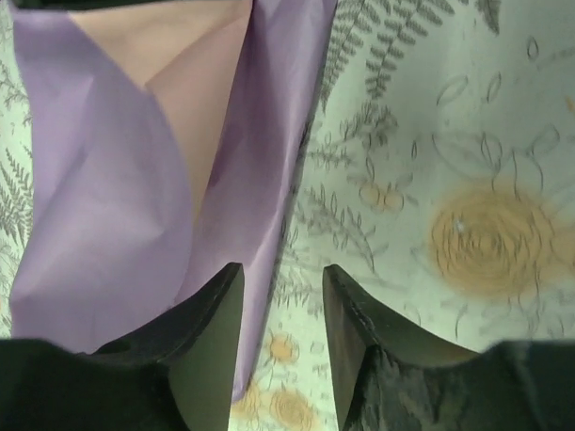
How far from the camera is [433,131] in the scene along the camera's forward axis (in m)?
0.151

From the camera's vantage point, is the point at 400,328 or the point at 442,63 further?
the point at 442,63

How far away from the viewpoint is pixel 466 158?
0.148m

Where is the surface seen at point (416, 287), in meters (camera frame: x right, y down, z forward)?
(0.054, 0.030, 0.169)

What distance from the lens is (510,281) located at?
149 millimetres

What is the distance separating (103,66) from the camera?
0.529 feet

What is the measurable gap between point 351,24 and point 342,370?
12.7 centimetres

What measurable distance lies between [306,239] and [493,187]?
3.25 inches

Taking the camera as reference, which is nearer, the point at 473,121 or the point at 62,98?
the point at 473,121

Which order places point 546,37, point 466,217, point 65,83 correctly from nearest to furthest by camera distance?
point 546,37
point 466,217
point 65,83

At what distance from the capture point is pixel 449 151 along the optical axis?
15.0 cm

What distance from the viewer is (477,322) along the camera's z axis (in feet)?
0.521

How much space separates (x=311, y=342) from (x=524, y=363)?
18.0 centimetres

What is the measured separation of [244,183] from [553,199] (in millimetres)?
129

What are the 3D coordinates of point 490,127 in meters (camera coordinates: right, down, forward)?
(0.070, -0.030, 0.141)

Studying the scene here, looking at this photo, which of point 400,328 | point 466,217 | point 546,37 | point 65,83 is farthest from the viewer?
point 65,83

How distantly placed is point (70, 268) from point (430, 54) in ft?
0.516

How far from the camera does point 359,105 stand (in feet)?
0.537

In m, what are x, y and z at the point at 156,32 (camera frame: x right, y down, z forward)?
(-0.051, -0.072, 0.160)

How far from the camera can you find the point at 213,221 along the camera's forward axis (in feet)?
0.701

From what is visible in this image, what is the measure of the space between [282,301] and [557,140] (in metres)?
0.136

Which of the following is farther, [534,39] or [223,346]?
[534,39]

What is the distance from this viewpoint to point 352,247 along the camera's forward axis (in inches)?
7.09
